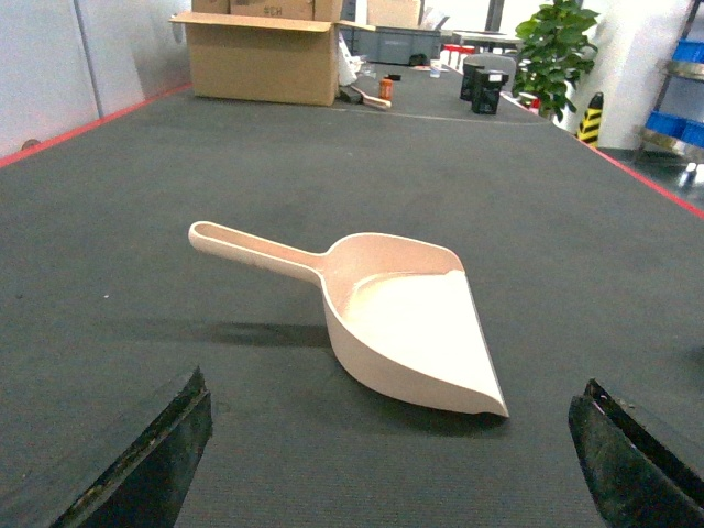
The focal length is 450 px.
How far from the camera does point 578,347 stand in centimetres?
44.0

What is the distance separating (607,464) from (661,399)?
373 mm

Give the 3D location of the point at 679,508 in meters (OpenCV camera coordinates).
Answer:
(0.051, 0.038, 0.071)

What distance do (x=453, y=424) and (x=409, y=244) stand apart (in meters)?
0.240

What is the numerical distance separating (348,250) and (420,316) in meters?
0.103

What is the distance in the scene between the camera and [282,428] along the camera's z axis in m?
0.333

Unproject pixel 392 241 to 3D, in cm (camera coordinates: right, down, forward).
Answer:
(3.4, -3.7, 51.9)

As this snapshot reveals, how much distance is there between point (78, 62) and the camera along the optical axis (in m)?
1.066

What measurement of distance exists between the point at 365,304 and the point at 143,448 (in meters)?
0.394

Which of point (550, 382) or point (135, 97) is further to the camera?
point (135, 97)

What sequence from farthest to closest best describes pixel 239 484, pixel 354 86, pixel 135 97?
pixel 354 86 → pixel 135 97 → pixel 239 484

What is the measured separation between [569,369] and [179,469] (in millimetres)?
400

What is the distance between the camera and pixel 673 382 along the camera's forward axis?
405 millimetres

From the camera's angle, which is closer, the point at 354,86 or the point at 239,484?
the point at 239,484

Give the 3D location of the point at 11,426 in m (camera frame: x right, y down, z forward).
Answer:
(-0.256, 0.112, 0.319)

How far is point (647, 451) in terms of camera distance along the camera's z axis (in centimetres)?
7.7

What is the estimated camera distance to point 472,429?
34.2cm

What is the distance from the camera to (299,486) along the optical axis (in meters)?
0.294

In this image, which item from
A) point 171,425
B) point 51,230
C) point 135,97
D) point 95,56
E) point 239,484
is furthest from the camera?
point 135,97

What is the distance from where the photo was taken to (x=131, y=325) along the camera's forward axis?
1.395ft

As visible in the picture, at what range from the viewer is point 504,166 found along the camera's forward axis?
39.04 inches

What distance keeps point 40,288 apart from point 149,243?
5.28 inches

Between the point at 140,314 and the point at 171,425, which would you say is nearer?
the point at 171,425
